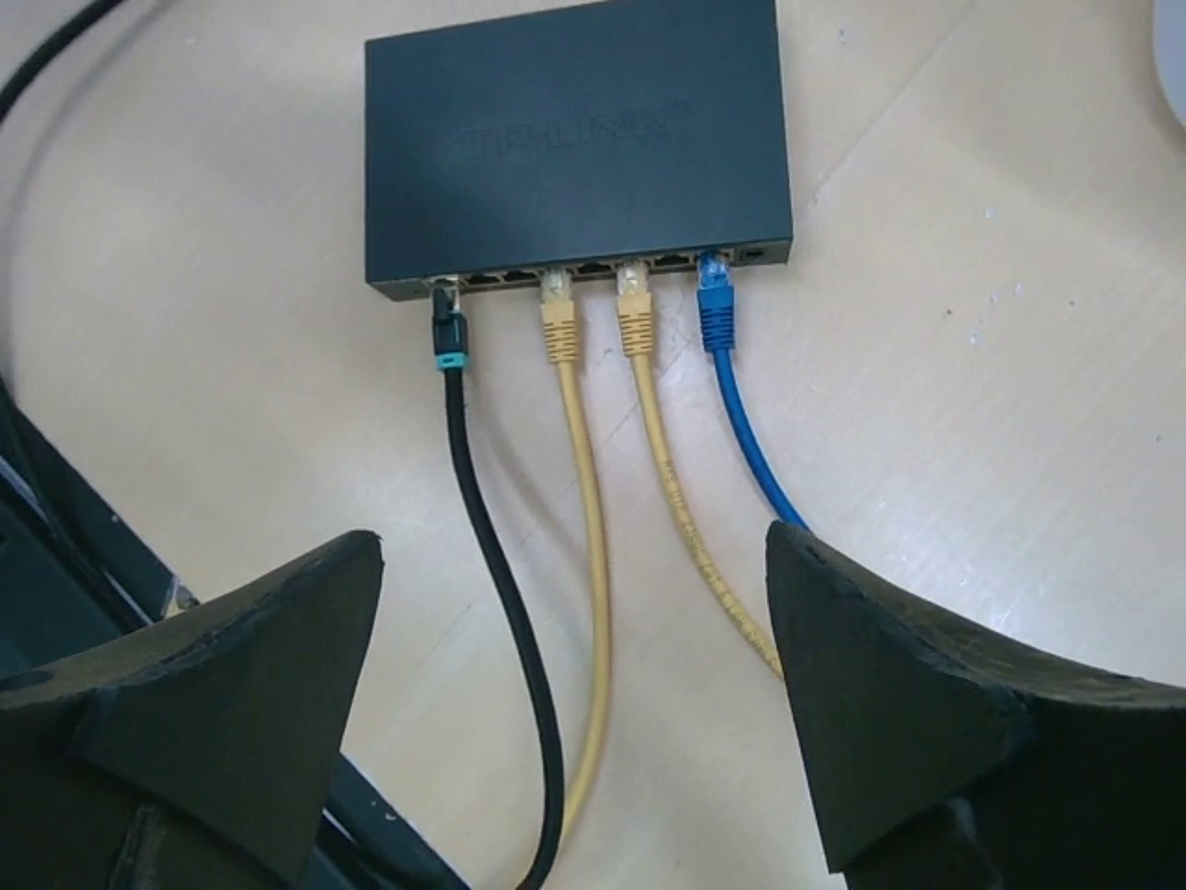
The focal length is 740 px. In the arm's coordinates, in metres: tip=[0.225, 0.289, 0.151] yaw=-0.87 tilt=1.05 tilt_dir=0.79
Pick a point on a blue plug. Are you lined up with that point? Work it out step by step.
Blue plug: at (718, 316)
Going straight down, the gripper lands at: (640, 558)
Gap right in the picture ≈ 0.032 m
Gap up in the picture ≈ 0.084 m
Picture right, in the arm's axes = (cos(yaw), sin(yaw)) = (cos(-0.87), sin(-0.87)) = (0.645, -0.764)
Picture up, in the arm's axes = (-sin(yaw), cos(yaw)) = (0.764, 0.645)
Move = gap right * picture right + gap up * picture up = 0.032 * (0.645, -0.764) + 0.084 * (0.764, 0.645) = (0.085, 0.030) m
Goal = tip + move = (0.225, 0.289) + (0.085, 0.030) = (0.310, 0.319) m
Distance to move = sqrt(0.085^2 + 0.030^2) = 0.090 m
Lined up (within 0.02 m)? 0.090 >= 0.02, so no
